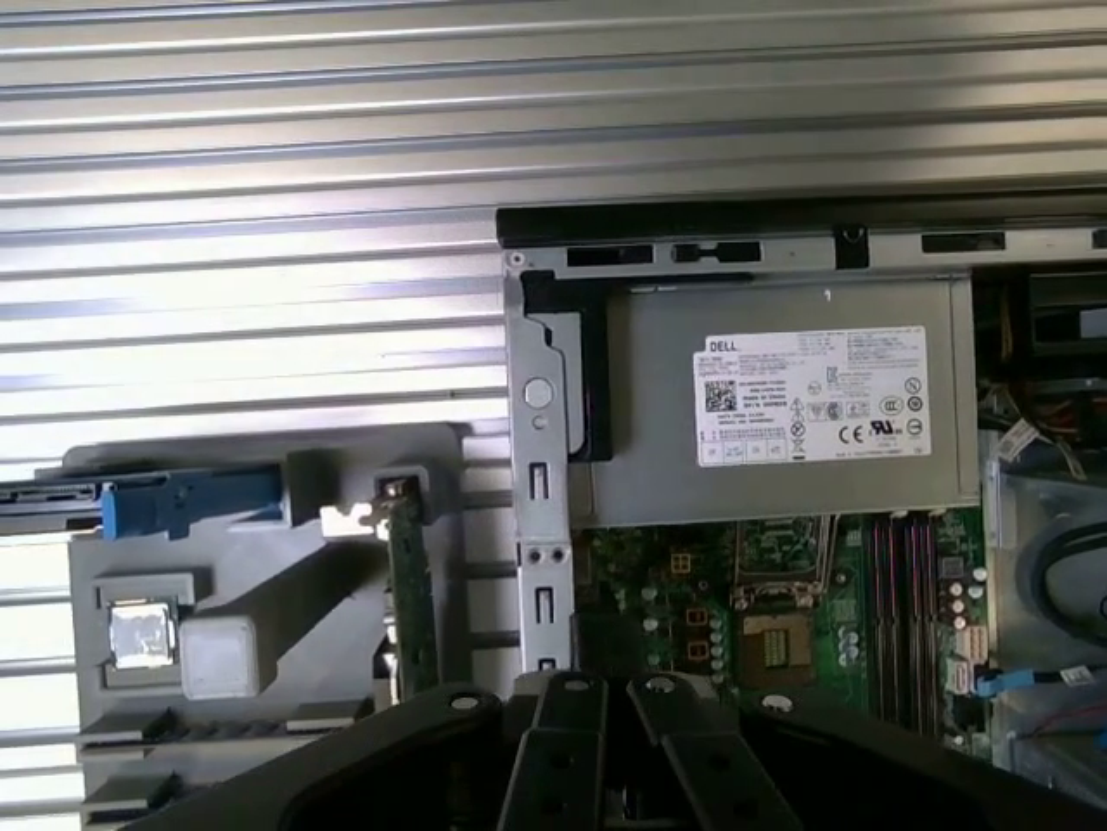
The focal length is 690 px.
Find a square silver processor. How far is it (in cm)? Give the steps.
Location: (140, 627)
Edges: (142, 601), (142, 669)
Size in pixels = 669 - 601 = 68 px
Real size: about 3.6 cm
Depth = focal length * real size / size in pixels = 690 * 3.6 / 68 = 36.5 cm
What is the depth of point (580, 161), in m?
0.374
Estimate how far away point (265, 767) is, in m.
0.087
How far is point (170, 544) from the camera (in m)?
0.369
